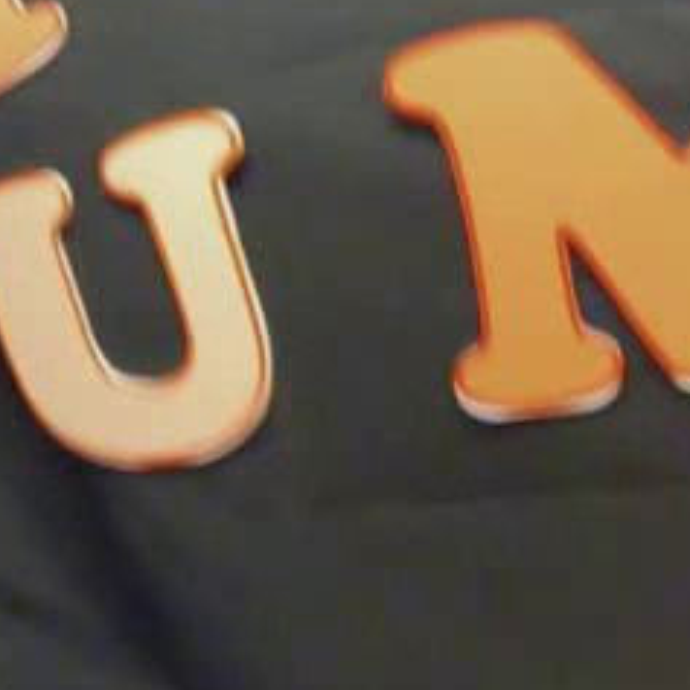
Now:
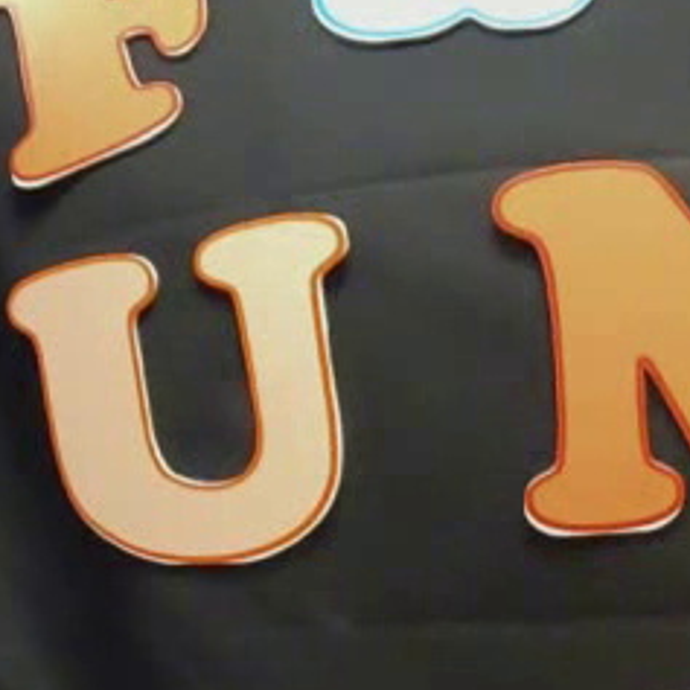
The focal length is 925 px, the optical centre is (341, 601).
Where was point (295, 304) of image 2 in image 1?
[201, 204]
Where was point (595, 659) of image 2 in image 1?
[548, 540]
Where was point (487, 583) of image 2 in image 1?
[433, 465]
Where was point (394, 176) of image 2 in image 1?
[286, 66]
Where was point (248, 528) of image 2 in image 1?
[196, 424]
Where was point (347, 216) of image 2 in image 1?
[239, 112]
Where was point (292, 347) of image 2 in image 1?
[205, 247]
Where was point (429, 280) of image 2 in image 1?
[333, 166]
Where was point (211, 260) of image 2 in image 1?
[116, 171]
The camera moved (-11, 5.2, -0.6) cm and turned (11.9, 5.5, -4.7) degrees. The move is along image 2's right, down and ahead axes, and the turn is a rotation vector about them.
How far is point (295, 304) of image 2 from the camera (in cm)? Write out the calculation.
In image 1: (201, 204)
Lens distortion: too large to triangulate
Estimated depth ≈ 71.4 cm
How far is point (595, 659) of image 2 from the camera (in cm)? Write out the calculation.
In image 1: (548, 540)
Lens distortion: too large to triangulate
Estimated depth ≈ 70.4 cm
